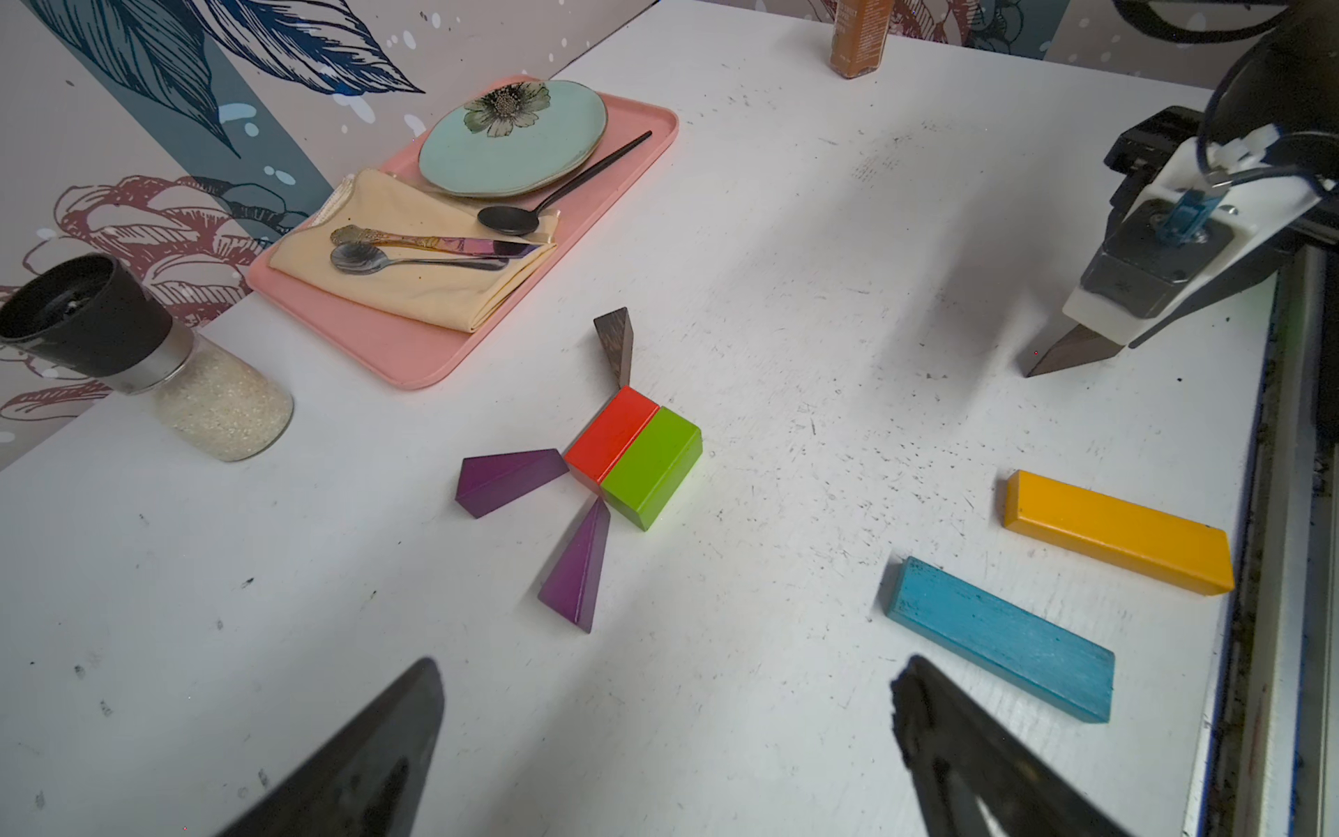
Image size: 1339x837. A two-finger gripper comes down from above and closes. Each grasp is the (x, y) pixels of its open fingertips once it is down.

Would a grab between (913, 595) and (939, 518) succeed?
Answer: No

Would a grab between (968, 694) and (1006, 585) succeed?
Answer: Yes

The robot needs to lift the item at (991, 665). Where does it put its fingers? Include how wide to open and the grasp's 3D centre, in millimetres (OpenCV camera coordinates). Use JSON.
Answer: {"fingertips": [[975, 693], [997, 585]], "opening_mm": 52, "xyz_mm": [157, 105, 231]}

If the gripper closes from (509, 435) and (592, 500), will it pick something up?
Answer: No

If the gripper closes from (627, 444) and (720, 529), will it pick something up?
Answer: No

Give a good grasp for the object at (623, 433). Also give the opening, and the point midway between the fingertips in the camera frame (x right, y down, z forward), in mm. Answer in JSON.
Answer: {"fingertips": [[567, 513], [641, 570]], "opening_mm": 57, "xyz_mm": [-37, 72, 274]}

